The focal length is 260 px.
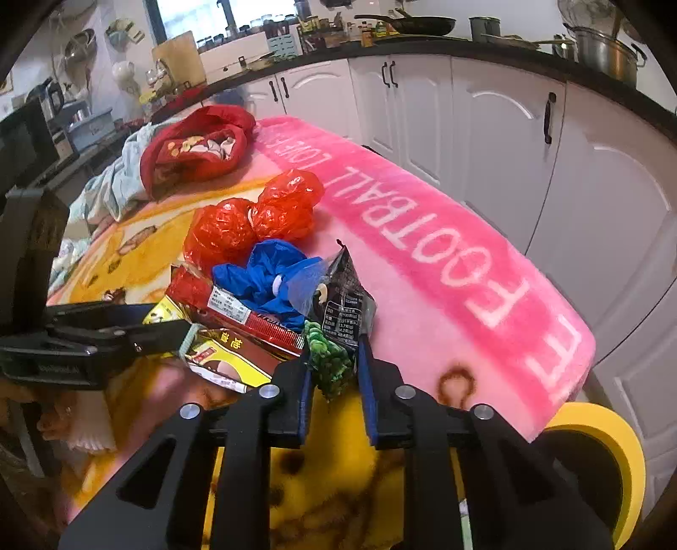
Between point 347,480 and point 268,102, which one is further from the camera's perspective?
point 268,102

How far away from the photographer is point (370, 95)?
1098 mm

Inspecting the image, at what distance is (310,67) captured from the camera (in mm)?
1051

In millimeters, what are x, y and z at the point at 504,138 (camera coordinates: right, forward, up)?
(444, 510, 368)

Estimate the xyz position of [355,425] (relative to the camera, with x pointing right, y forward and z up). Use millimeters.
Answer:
(9, 114, -73)

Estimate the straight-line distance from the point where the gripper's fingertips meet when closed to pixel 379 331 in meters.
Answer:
0.031

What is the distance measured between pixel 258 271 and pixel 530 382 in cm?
18.1

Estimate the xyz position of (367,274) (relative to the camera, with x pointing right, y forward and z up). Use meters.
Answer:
(0.022, 0.179, 0.002)

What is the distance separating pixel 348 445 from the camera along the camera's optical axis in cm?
10.8

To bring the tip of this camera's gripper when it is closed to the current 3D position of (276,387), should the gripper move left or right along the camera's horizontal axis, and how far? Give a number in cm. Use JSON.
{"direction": "left", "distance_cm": 2.1}

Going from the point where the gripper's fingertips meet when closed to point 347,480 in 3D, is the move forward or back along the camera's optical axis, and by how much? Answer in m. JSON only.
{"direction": "back", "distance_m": 0.034}

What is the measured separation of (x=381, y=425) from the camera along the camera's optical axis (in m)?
0.068

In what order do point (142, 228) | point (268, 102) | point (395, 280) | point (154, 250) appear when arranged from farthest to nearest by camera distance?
point (268, 102)
point (142, 228)
point (154, 250)
point (395, 280)

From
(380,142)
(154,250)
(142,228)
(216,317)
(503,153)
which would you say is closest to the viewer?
(216,317)

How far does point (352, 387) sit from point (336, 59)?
1.556 m

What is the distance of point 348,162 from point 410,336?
244mm

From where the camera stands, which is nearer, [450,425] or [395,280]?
[450,425]

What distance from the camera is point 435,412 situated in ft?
0.221

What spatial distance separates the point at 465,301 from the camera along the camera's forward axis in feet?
0.490

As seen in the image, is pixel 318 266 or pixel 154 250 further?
pixel 154 250

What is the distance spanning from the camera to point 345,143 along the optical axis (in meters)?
0.355

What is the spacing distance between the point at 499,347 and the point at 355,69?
1.491 metres

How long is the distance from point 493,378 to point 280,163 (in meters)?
0.359

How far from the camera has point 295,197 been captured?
0.188 meters

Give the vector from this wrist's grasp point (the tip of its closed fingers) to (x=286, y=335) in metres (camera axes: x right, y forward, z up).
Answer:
(-0.029, 0.010, 0.005)

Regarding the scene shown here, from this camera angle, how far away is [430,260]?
17.7 cm

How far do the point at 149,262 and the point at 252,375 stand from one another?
225 mm
